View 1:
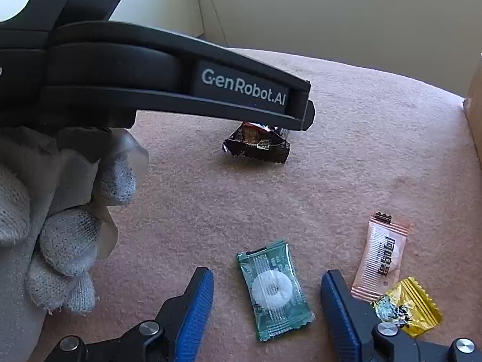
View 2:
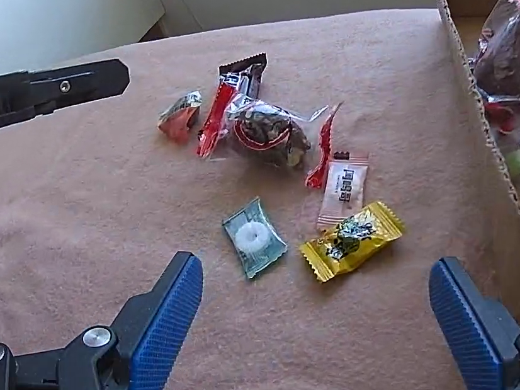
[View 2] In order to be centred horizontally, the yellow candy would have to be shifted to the left.
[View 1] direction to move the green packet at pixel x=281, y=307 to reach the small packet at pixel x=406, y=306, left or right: right
